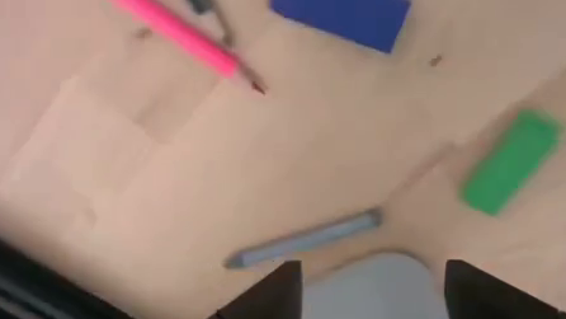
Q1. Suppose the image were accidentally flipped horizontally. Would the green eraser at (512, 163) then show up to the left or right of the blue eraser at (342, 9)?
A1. left

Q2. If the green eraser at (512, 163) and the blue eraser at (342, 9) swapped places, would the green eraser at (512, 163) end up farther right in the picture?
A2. no

